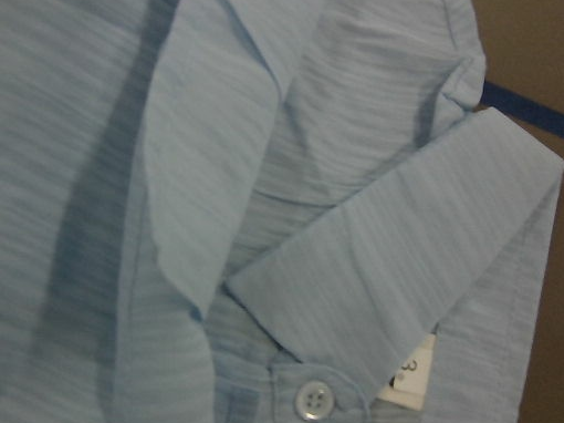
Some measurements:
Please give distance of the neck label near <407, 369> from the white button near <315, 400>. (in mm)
35 mm

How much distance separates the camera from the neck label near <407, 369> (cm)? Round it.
It's 17 cm away.

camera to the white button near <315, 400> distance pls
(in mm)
Depth: 161 mm.

